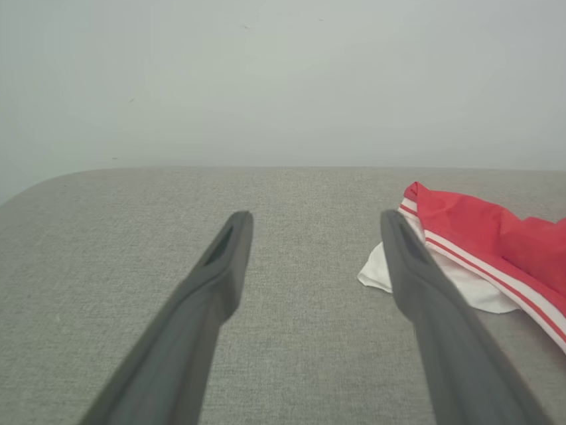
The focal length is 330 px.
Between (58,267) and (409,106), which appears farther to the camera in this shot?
(409,106)

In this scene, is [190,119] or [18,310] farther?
[190,119]

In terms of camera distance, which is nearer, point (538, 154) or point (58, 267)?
point (58, 267)

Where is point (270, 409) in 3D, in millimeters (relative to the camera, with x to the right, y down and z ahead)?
(-7, 112, 189)

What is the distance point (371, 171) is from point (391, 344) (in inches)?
10.41

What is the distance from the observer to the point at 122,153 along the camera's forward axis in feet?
2.115

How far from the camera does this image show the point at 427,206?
0.276 metres

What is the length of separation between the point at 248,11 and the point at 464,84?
1.231 ft

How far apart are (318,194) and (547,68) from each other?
0.479 m

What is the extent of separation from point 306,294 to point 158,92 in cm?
47.7

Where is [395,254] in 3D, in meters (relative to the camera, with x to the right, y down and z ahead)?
(0.030, 0.011, 0.085)

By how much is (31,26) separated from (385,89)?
1.891 feet

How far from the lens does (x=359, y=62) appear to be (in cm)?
51.1

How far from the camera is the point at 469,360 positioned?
56 millimetres

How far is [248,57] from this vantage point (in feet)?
1.724

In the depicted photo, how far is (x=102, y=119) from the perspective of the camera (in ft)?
2.000

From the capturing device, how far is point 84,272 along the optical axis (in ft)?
0.960

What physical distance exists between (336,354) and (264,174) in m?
0.275

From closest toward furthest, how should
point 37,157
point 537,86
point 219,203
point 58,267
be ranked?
point 58,267
point 219,203
point 537,86
point 37,157

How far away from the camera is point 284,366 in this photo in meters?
0.207

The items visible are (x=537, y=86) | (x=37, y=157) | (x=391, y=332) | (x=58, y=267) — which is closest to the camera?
(x=391, y=332)

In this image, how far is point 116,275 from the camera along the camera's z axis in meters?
0.286

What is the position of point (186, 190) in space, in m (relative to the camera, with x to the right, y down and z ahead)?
(-0.114, -0.026, 0.402)
